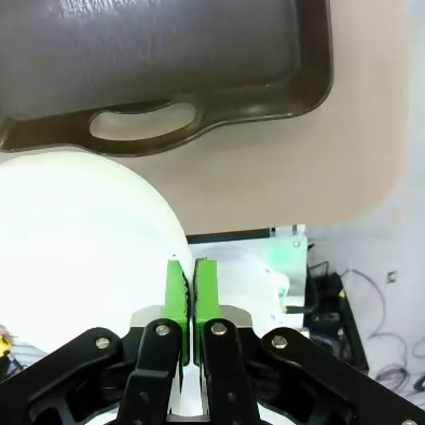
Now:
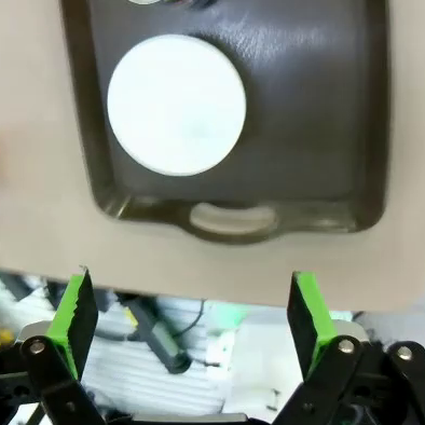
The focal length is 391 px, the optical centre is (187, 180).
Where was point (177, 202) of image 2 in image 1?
[72, 116]
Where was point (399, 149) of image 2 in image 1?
[337, 9]
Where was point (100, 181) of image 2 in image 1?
out of view
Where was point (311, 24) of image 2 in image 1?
out of view
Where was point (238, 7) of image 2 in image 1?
out of view
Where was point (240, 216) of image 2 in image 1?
[151, 119]
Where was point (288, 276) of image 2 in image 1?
[225, 190]
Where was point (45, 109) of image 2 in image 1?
out of view
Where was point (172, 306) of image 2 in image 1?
hidden
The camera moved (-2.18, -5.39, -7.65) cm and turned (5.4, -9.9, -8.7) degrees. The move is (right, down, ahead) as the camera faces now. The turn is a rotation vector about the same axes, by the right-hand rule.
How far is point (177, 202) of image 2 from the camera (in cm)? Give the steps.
Match in image 1: (72, 116)
Lens distortion: too large to triangulate
Depth by eye ≈ 40.2 cm
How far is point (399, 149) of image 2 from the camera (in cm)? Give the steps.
Match in image 1: (337, 9)
Lens distortion: too large to triangulate
Depth by eye ≈ 32.1 cm
